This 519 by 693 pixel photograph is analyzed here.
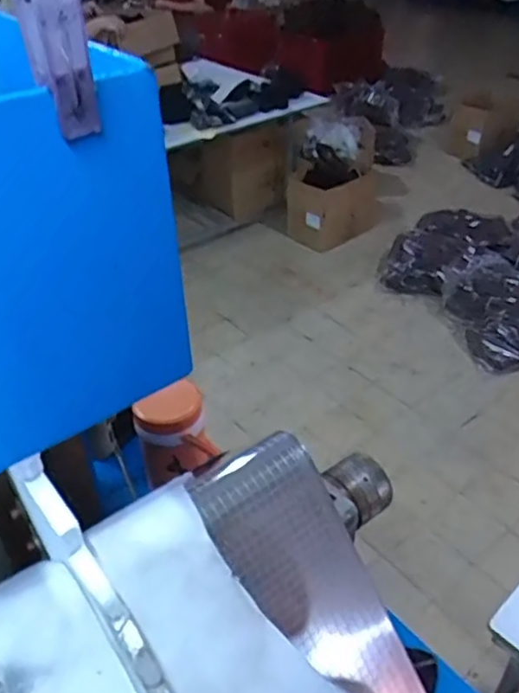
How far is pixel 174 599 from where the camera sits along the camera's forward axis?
55.6 cm

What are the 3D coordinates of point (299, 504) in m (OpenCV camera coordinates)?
(0.041, 0.161, 0.642)

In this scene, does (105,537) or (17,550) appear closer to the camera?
(105,537)

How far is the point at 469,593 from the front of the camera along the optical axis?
2.102 metres

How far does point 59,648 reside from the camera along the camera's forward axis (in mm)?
513

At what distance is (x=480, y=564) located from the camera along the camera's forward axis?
218.2 cm

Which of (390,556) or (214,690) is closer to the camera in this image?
(214,690)

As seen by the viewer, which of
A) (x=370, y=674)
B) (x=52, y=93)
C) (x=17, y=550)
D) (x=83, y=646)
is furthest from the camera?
(x=17, y=550)

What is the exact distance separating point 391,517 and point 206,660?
1.755 meters

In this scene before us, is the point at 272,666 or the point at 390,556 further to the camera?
the point at 390,556

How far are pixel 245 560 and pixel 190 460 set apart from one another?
41.7 centimetres

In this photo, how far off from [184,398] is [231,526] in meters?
0.412

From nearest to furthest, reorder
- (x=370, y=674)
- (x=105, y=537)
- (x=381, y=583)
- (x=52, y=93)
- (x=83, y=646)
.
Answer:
(x=52, y=93) → (x=83, y=646) → (x=105, y=537) → (x=370, y=674) → (x=381, y=583)

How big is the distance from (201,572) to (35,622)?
142 millimetres

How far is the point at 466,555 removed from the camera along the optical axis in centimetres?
219.4

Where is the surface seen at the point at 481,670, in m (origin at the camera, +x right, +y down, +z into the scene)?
(0.694, 1.012, 1.971)

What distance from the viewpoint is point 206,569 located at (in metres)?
0.574

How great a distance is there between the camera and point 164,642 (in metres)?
0.544

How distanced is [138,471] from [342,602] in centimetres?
46.9

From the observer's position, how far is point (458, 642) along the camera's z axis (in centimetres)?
200.0

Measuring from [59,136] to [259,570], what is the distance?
0.456 m

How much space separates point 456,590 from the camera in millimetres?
2106

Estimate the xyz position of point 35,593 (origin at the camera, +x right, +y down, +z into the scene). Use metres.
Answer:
(-0.184, 0.203, 0.524)
